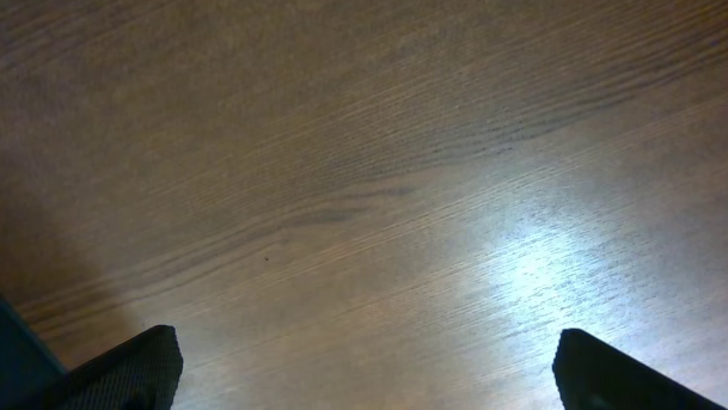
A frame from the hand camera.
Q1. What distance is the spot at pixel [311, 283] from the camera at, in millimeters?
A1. 299 mm from the camera.

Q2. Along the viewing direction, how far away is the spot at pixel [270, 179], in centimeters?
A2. It's about 27.3 cm away.

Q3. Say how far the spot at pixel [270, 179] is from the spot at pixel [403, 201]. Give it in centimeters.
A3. Best guess: 9.6 cm.

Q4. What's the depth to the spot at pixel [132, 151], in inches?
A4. 10.3 in.

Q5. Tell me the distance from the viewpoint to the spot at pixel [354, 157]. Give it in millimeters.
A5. 271 mm or so.

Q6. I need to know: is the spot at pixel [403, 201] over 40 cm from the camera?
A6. no

